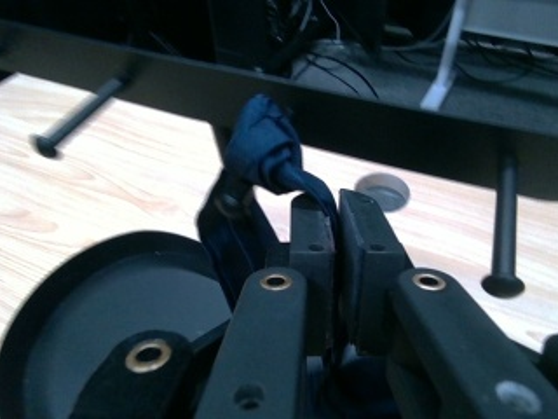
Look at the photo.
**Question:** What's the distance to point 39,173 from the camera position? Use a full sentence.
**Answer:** From the lens, point 39,173 is about 0.406m away.

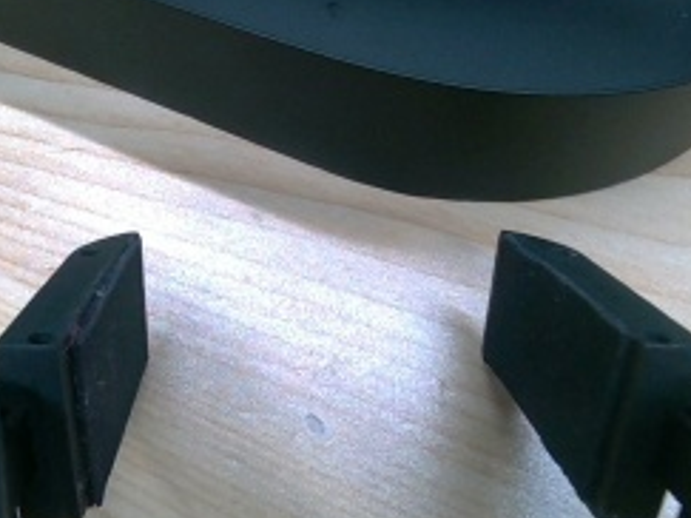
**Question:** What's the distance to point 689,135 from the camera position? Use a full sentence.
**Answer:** From the lens, point 689,135 is about 0.126m away.

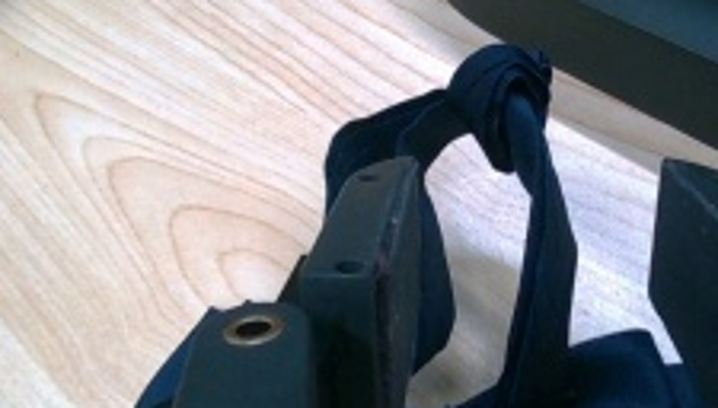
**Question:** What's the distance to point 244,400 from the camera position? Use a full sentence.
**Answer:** From the lens, point 244,400 is about 0.064m away.

